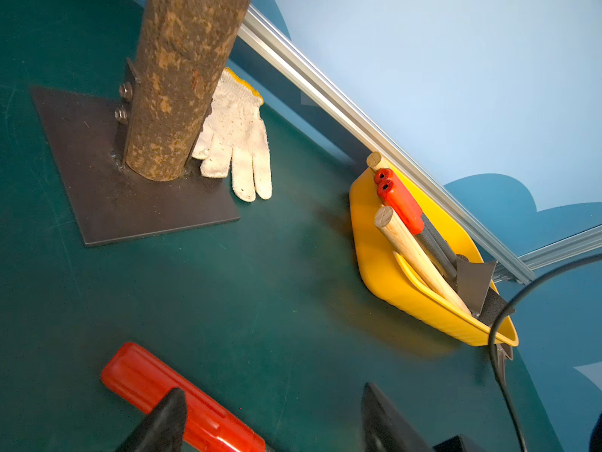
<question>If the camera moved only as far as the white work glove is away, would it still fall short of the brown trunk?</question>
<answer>no</answer>
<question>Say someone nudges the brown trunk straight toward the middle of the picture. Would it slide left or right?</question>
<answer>right</answer>
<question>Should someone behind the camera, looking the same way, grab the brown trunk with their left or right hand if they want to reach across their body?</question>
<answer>right</answer>
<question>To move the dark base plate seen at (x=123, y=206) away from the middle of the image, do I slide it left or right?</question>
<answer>left</answer>
